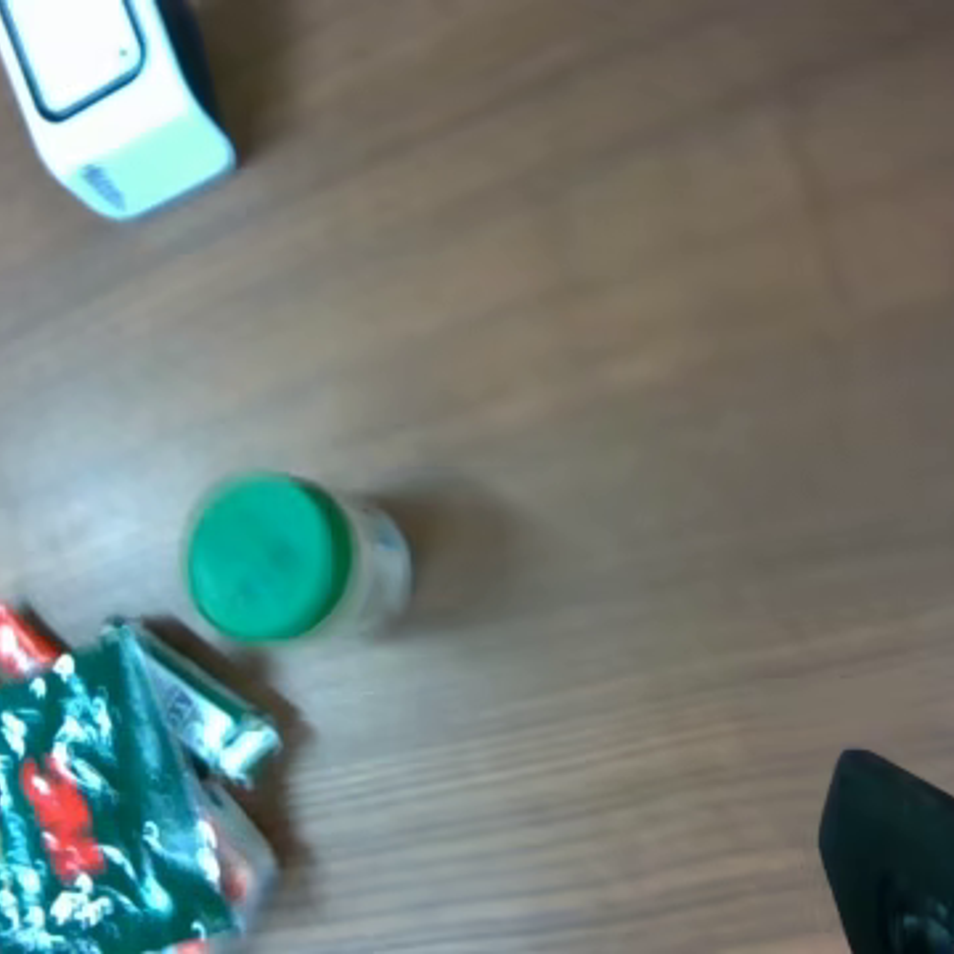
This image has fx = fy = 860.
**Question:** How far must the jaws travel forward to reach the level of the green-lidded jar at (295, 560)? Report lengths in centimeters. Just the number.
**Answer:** 20.5

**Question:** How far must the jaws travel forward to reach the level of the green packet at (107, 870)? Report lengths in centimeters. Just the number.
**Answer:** 19.9

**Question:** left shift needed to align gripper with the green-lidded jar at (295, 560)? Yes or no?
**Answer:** Yes.

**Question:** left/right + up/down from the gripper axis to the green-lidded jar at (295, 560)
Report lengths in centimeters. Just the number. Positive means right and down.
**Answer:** (-4.3, 9.0)

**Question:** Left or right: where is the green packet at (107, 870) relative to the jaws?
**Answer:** left

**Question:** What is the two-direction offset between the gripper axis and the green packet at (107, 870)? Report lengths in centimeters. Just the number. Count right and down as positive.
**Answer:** (-13.5, 24.7)

